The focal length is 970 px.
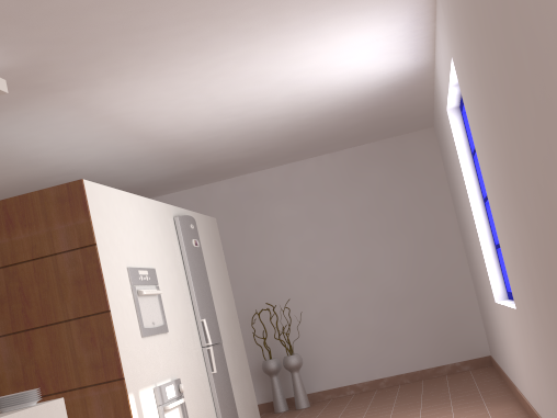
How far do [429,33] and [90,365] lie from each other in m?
2.97

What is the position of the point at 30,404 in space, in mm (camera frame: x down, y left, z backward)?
(920, 1170, -4532)

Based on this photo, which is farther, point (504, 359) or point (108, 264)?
point (504, 359)

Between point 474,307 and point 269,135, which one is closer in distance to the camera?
point 269,135

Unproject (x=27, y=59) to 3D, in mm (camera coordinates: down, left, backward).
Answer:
(-758, 1275, -4906)

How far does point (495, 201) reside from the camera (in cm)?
496

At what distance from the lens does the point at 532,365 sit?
5.16 metres

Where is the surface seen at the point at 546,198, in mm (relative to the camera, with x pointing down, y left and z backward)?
(-34, -836, -3070)

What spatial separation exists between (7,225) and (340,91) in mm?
2820

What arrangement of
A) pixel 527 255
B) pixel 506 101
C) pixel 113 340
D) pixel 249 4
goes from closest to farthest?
1. pixel 506 101
2. pixel 527 255
3. pixel 249 4
4. pixel 113 340

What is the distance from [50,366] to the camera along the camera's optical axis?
5.68 m

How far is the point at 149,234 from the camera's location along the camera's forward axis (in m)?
6.90

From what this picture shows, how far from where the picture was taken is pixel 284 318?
33.6ft

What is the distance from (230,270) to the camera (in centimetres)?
1036

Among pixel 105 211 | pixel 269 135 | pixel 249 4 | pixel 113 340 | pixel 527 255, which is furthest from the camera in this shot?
pixel 269 135

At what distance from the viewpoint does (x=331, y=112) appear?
8113 millimetres

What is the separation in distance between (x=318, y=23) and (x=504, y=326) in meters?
2.50

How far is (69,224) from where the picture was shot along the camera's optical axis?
5.72m

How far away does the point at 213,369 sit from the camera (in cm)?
760

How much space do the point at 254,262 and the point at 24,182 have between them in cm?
305

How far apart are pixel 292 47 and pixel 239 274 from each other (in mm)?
4811

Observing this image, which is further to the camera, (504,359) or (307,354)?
(307,354)

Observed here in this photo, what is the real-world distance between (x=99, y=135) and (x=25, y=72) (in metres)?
1.86
